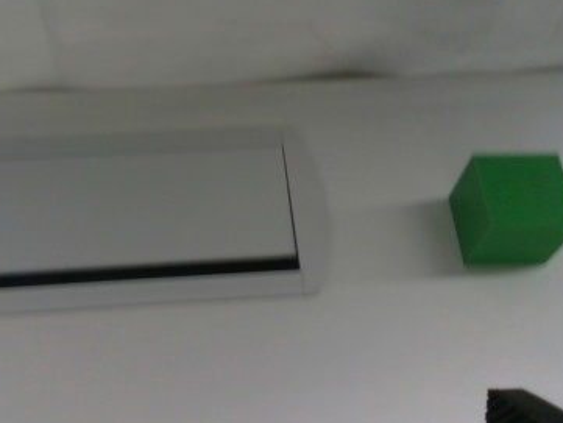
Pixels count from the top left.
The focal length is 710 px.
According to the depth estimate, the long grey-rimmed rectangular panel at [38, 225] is 435 millimeters from the camera.
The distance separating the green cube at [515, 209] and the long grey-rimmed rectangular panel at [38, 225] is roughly 284 millimeters.
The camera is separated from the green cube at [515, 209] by 408 millimeters.
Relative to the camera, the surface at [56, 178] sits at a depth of 452 millimeters.
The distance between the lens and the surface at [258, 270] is 432 millimeters.
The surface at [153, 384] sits 392 millimeters from the camera.
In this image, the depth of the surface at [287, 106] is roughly 497 millimeters.
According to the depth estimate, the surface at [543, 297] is 438 millimeters from the camera.
